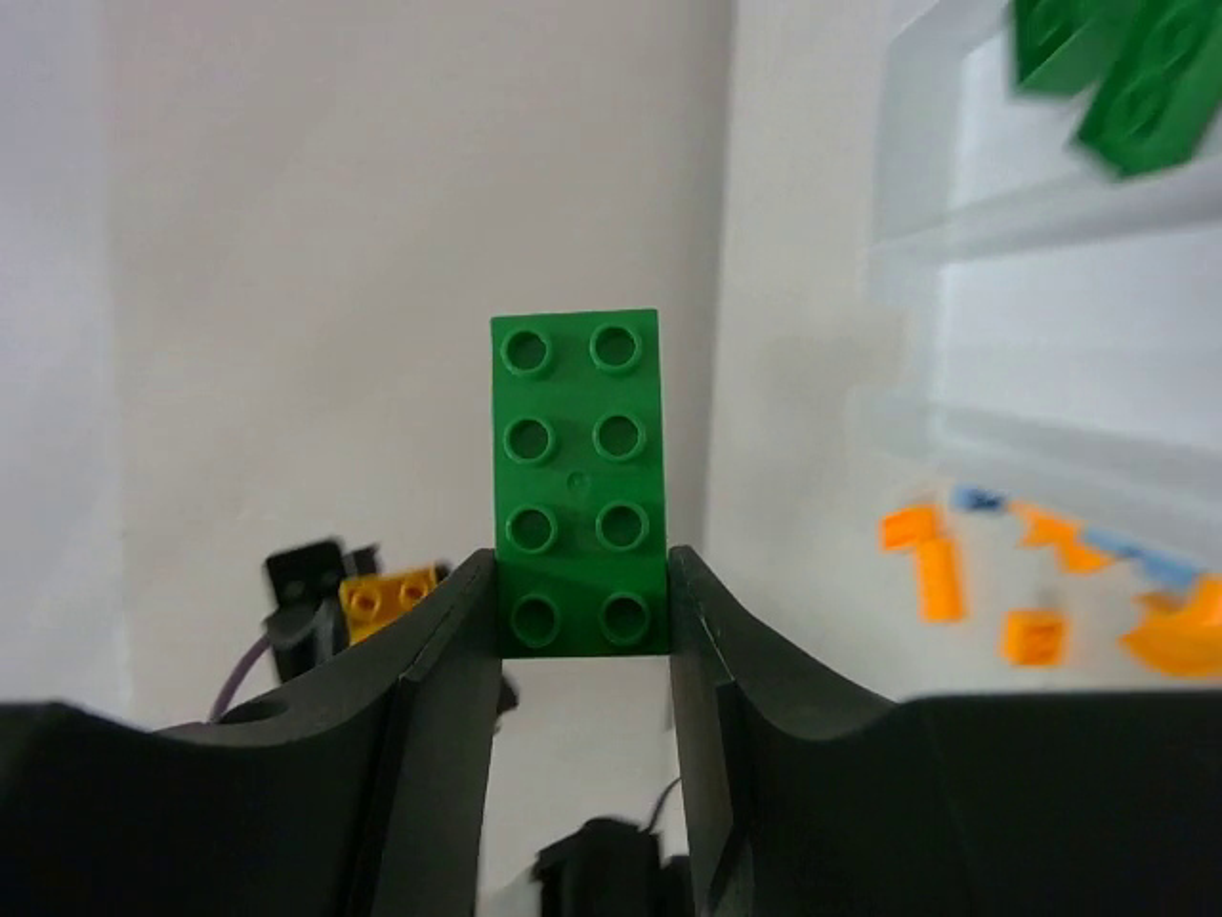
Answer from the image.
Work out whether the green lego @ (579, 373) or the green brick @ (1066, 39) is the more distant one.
I think the green brick.

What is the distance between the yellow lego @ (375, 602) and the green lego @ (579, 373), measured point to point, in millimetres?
Best guess: 284mm.

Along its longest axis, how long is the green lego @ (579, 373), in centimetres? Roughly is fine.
Around 6cm long.

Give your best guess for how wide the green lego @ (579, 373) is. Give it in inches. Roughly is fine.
Approximately 1in.

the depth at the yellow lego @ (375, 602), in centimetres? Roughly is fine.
I'd say 38cm.

